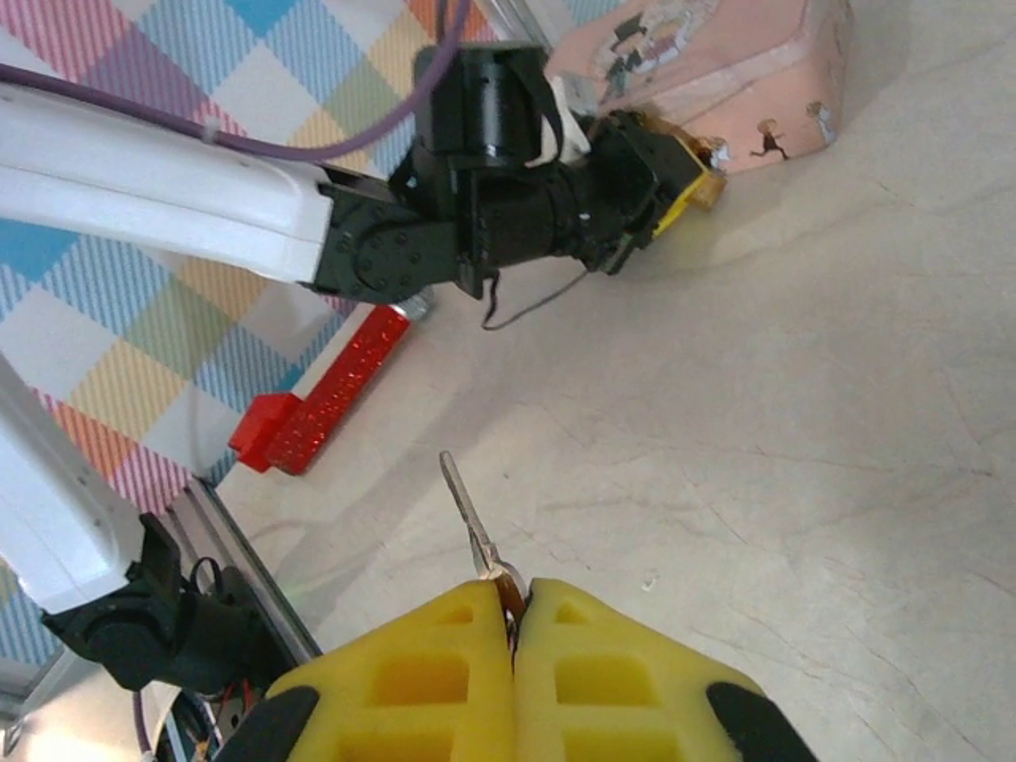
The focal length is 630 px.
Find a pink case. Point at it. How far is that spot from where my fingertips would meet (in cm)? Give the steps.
Where the fingertips would meet: pixel (510, 618), depth ≈ 9.3 cm
Pink case: pixel (746, 72), depth ≈ 39.6 cm
Ahead = object depth - fingertip depth = 39.6 - 9.3 = 30.3 cm
Right of the fingertips ≈ 15.6 cm
Down from the fingertips ≈ -23.4 cm
Total distance = sqrt(ahead^2 + right^2 + down^2) = sqrt(30.3^2 + 15.6^2 + (-23.4)^2) = 41.3 cm
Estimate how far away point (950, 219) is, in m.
0.344
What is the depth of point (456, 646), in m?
0.072
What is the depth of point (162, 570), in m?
0.418
